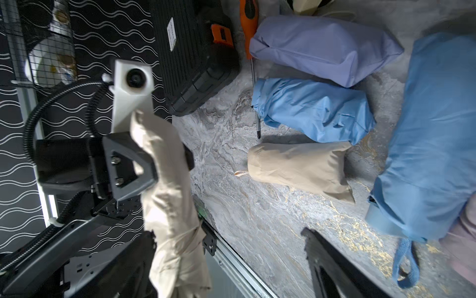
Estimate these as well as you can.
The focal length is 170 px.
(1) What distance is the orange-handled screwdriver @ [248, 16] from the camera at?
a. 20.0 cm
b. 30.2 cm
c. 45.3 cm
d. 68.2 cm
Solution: b
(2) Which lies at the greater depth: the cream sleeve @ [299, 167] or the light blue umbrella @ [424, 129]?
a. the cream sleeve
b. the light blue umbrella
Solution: a
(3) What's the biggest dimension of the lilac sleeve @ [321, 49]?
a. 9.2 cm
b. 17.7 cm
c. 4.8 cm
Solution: b
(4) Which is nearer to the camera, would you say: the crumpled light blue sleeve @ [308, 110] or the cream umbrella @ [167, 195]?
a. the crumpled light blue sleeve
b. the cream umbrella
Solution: b
